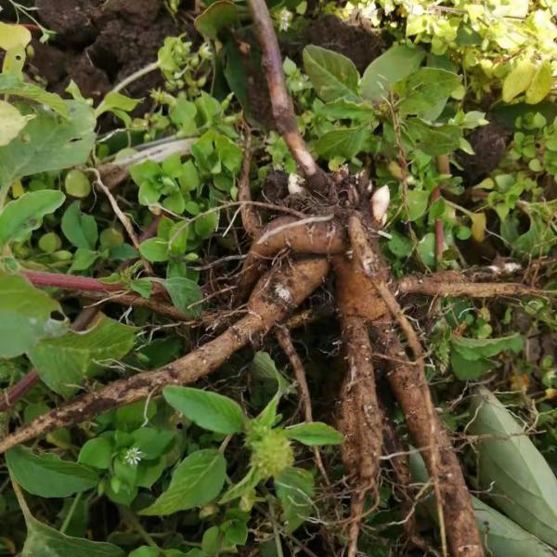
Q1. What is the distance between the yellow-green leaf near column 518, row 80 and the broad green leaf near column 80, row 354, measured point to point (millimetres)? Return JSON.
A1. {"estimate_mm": 276}

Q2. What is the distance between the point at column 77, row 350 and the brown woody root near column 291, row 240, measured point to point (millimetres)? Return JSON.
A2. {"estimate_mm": 114}

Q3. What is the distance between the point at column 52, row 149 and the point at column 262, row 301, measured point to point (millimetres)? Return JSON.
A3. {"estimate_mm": 128}

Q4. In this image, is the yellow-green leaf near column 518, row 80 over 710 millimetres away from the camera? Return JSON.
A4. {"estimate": false}

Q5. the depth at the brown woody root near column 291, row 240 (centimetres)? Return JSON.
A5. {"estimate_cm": 48.1}

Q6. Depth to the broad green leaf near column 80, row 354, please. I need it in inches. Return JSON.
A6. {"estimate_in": 17.7}

